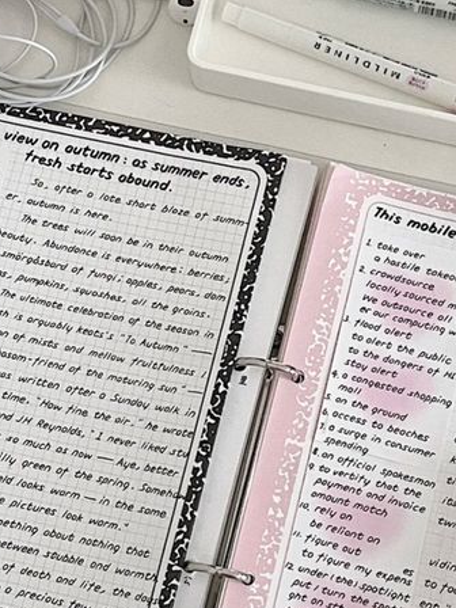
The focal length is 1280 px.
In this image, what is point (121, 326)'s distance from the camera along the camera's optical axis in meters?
0.69

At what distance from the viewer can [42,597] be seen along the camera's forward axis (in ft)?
2.14

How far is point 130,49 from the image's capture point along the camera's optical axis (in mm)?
728

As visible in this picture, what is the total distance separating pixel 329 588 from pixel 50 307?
0.68ft

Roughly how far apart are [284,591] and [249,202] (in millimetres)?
206

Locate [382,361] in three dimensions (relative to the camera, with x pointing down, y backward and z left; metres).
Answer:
(0.03, -0.67, -0.08)

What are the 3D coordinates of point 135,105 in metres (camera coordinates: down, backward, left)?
(-0.11, -0.72, 0.05)

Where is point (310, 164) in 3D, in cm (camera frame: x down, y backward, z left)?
(-8, -70, -5)

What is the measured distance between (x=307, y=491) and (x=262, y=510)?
2cm

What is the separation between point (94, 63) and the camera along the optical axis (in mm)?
715

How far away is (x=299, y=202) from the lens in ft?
2.29

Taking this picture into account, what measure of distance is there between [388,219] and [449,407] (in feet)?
0.35

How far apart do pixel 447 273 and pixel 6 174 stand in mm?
248

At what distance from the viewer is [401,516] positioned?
0.65 m

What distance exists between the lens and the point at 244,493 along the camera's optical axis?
26.0 inches

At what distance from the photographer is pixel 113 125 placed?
712mm

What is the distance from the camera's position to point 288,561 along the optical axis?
0.65 meters

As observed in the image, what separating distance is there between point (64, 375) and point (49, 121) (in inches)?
5.7
